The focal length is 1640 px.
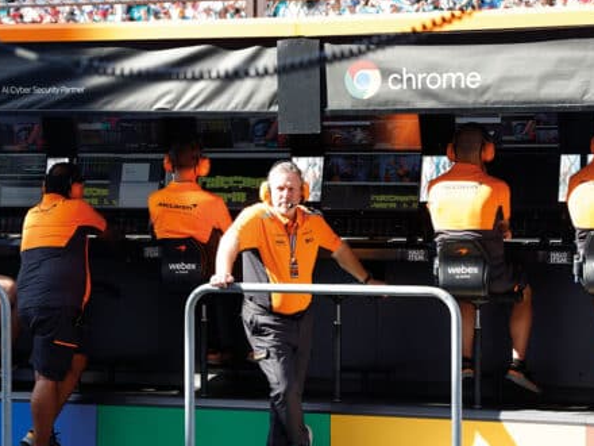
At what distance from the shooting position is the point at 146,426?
335 inches

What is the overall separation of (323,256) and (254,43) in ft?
4.64

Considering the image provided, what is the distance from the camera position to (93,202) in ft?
33.4

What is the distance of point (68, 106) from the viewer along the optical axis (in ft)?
28.4

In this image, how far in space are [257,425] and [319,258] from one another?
4.29 feet

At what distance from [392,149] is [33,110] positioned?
2223 millimetres

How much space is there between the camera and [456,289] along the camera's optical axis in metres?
8.16

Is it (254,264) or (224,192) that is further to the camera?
(224,192)

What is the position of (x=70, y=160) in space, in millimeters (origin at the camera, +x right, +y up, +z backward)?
(-1425, 396, -10369)

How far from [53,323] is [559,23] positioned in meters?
2.90

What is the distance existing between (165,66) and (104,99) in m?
0.45

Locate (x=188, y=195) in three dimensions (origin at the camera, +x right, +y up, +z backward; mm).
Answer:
(-579, 147, -8744)

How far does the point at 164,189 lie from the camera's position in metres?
8.82

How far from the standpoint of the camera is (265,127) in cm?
998

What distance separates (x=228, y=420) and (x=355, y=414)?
67 centimetres

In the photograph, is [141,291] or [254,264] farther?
[141,291]

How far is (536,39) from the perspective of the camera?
25.6 feet

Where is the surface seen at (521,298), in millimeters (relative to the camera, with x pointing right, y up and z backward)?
(1155, -385, -8370)

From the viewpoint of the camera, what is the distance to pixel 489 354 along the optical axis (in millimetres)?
8943

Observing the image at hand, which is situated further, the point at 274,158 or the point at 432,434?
the point at 274,158

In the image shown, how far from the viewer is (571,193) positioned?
8.22m
